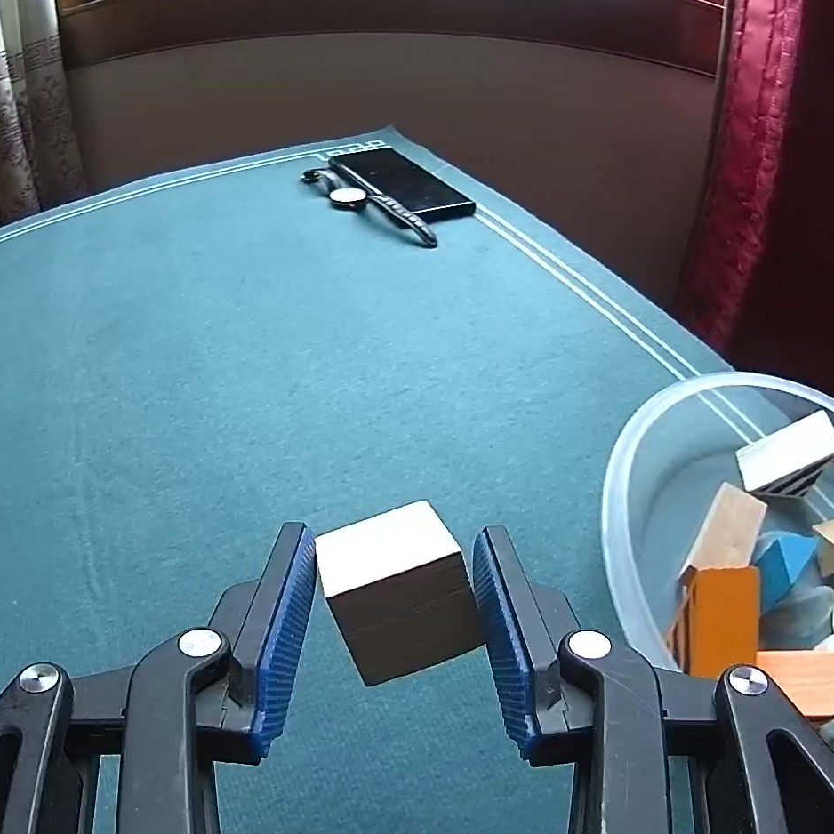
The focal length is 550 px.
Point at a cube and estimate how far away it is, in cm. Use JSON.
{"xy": [391, 570], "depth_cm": 9.8}
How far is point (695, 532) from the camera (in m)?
0.224
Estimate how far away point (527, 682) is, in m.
0.067
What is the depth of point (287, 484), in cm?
24.6
